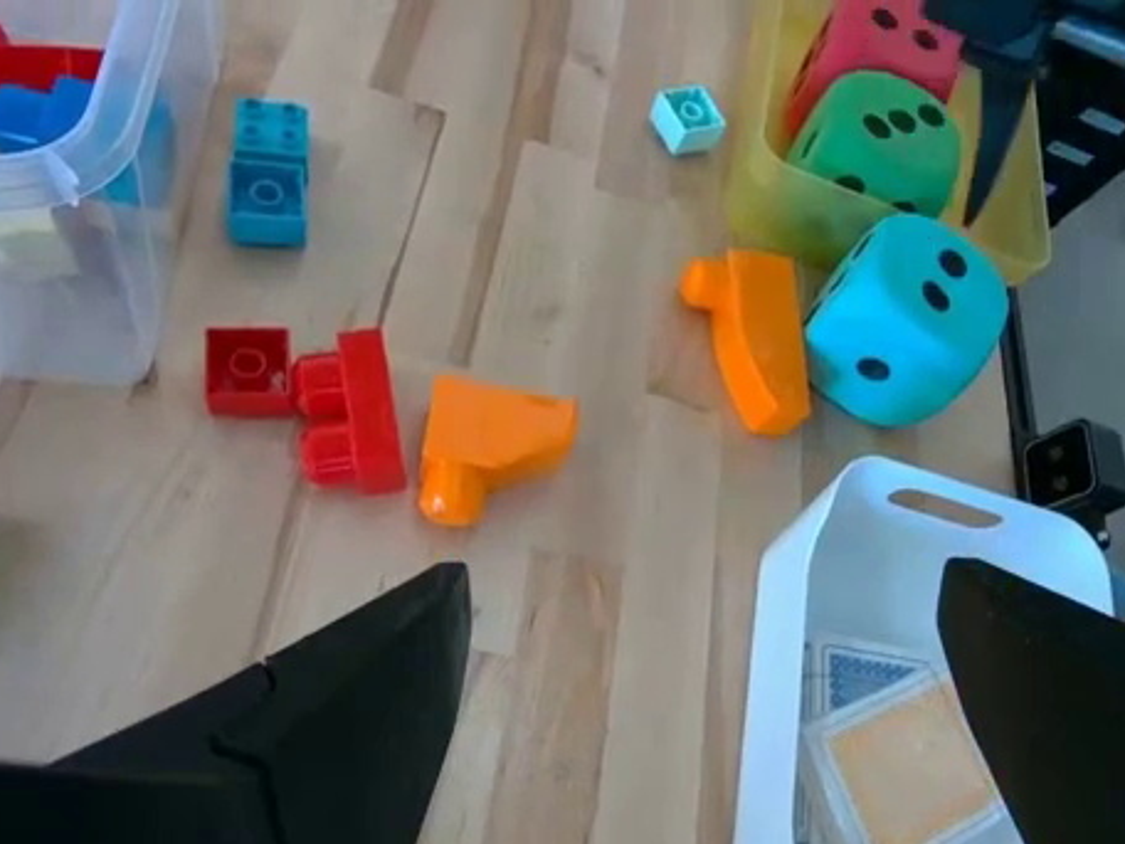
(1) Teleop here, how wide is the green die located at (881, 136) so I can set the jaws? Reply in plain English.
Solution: The span of the green die located at (881, 136) from edge to edge is 84 millimetres.
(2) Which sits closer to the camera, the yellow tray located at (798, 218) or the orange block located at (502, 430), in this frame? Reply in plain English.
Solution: Comparing the yellow tray located at (798, 218) and the orange block located at (502, 430), the smaller distance from the camera belongs to the orange block.
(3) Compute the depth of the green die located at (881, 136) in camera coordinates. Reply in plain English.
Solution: The camera sees the green die located at (881, 136) at a depth of 428 millimetres.
